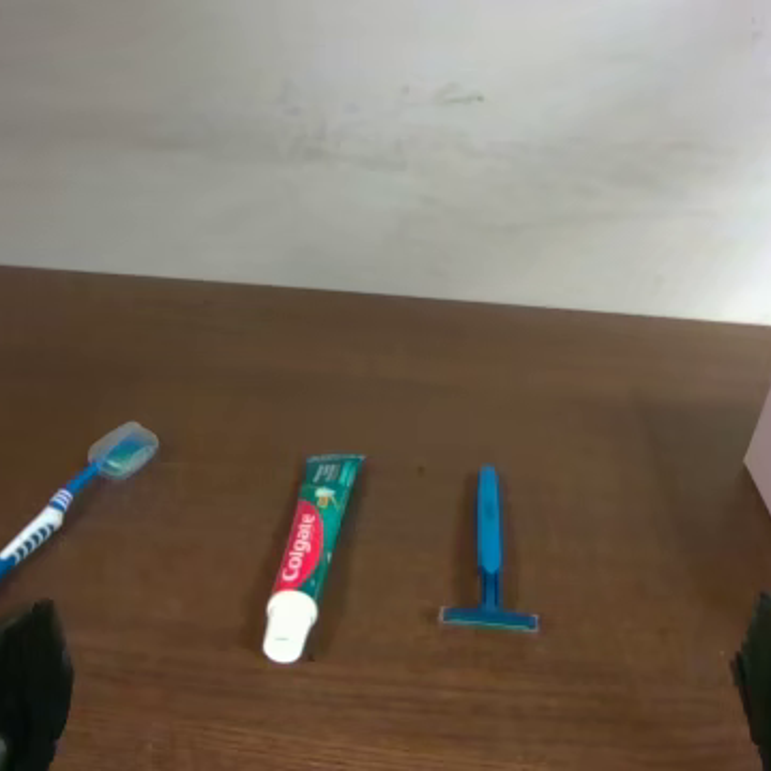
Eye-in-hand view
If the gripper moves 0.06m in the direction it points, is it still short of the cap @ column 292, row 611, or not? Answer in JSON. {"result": true}
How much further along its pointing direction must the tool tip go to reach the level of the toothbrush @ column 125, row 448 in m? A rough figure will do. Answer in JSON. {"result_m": 0.26}
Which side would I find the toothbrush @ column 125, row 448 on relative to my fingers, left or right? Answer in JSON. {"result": "left"}
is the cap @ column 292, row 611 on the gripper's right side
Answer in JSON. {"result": false}
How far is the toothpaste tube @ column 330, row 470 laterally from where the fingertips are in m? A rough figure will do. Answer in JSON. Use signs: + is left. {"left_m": 0.04}
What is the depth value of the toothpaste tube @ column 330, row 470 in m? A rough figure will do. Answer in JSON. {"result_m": 0.38}
